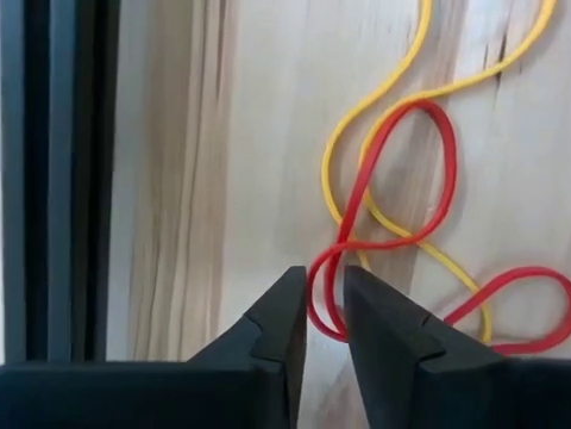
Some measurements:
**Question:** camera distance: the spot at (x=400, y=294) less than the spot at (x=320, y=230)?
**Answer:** Yes

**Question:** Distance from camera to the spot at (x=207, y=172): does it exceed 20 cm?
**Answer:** No

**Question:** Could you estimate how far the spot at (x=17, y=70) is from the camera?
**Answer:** ~9.6 cm

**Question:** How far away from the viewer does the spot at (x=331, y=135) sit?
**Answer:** ~10.9 cm

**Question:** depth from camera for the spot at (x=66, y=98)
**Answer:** ~9.8 cm

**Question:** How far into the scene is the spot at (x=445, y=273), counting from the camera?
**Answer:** ~11.4 cm

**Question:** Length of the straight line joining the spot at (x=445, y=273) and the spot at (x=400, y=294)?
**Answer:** ~3.7 cm

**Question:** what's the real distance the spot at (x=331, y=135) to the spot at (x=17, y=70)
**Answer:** ~8.1 cm

